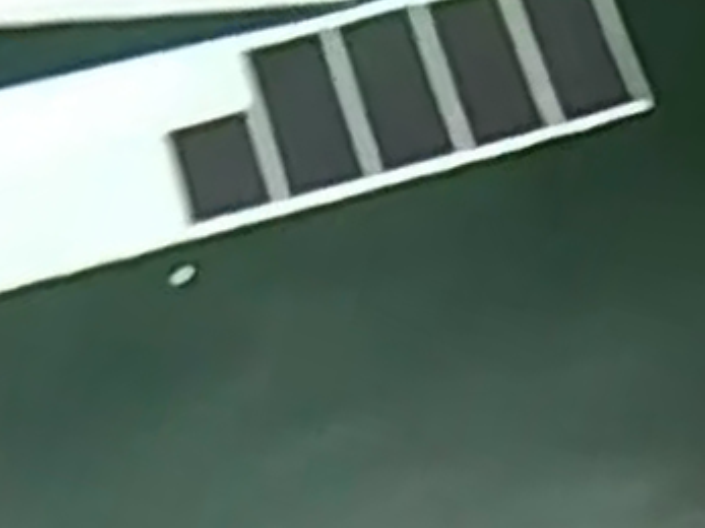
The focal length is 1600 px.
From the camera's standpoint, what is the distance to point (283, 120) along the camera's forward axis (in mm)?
461

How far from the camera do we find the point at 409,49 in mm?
467

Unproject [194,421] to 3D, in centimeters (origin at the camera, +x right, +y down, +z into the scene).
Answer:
(-4.1, 4.2, 43.2)

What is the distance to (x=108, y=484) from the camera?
16.88 inches

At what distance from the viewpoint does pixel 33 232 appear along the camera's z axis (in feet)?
1.48

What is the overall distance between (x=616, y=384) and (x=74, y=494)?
14.4cm

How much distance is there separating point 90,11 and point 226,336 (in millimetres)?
111

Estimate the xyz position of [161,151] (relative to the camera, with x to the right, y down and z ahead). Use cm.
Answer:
(-5.3, -3.2, 45.9)

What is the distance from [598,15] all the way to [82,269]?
163mm

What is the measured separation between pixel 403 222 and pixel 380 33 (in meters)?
0.06

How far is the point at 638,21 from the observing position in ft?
1.51

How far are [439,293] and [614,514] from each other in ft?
0.25

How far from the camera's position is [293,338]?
0.44 metres

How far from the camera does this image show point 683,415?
16.24 inches

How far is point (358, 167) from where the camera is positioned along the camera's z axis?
453mm

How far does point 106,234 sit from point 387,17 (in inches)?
4.02

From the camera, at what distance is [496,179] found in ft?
1.47

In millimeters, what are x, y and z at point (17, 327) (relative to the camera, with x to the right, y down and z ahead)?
(-89, 17, 444)
